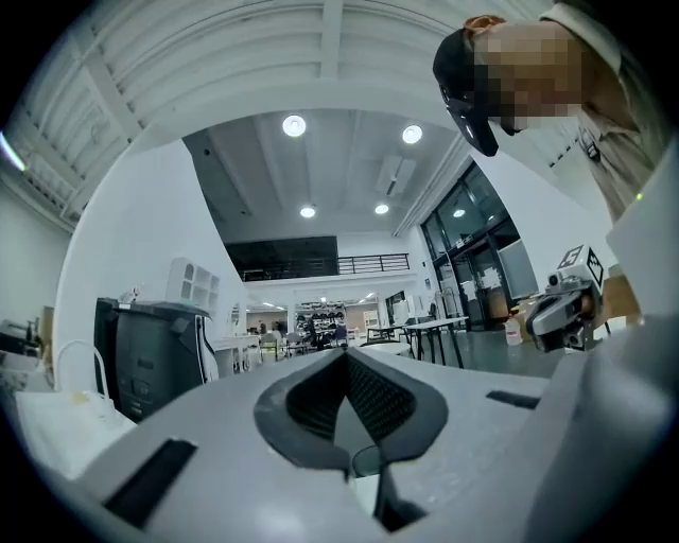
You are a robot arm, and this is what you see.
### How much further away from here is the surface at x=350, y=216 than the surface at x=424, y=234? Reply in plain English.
With the surface at x=424, y=234 set to zero depth, the surface at x=350, y=216 sits at 3.7 ft.

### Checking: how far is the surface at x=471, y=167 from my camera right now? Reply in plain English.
The distance between the lens and the surface at x=471, y=167 is 11.3 ft.

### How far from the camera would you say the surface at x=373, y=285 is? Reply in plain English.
Relative to the camera, the surface at x=373, y=285 sits at a depth of 22.3 ft.

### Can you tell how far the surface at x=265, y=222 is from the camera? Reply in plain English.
From the lens, the surface at x=265, y=222 is about 23.1 ft away.

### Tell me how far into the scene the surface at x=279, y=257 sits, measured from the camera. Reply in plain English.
In camera coordinates, the surface at x=279, y=257 has a depth of 27.2 ft.

